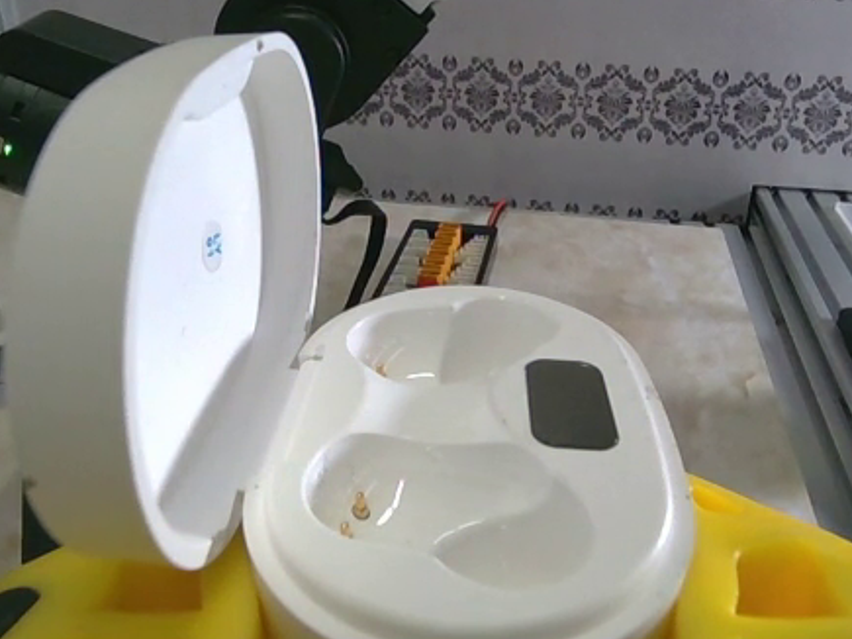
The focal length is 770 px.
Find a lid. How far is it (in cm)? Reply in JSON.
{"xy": [149, 175], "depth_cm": 5.1}
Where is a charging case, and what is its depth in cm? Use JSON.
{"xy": [445, 471], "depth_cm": 6.8}
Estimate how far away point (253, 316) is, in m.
0.10
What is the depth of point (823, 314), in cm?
51.5
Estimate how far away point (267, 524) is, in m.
0.06
